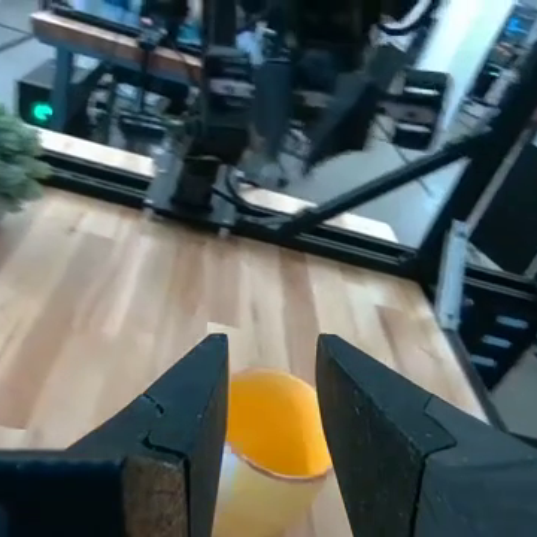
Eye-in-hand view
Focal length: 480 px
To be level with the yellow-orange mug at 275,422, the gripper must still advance 185 millimeters.
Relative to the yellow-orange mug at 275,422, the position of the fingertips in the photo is higher.
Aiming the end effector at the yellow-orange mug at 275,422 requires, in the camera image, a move down.
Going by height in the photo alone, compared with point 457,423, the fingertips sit higher.
